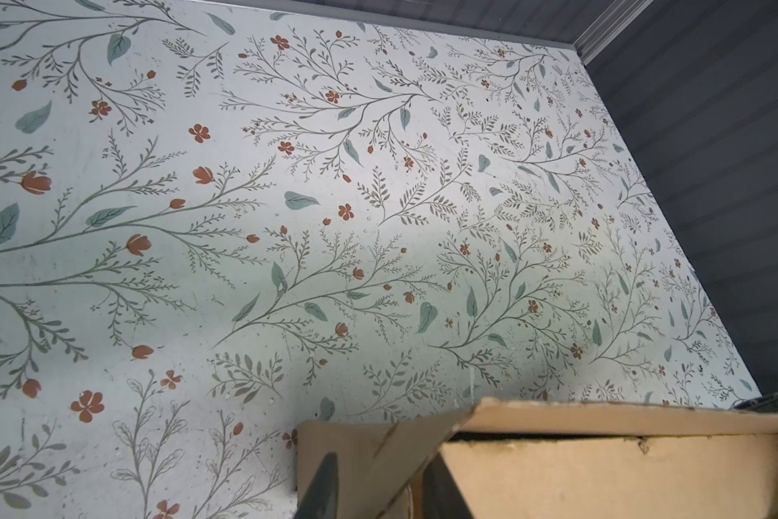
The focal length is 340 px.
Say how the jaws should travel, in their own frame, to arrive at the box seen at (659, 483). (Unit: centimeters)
right: 12.9 centimeters, down: 6.0 centimeters, forward: 3.6 centimeters
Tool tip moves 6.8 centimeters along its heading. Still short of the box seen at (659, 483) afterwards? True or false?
false
